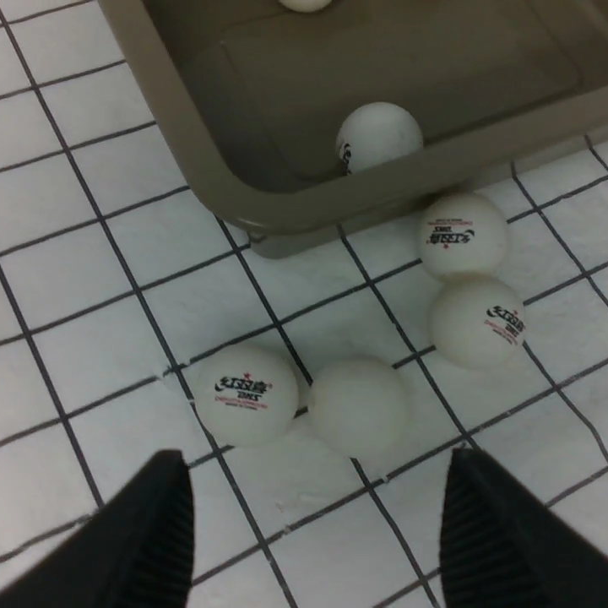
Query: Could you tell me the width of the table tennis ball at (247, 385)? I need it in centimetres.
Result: roughly 3.8 centimetres
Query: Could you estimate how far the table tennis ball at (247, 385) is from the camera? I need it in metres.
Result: roughly 0.272 metres
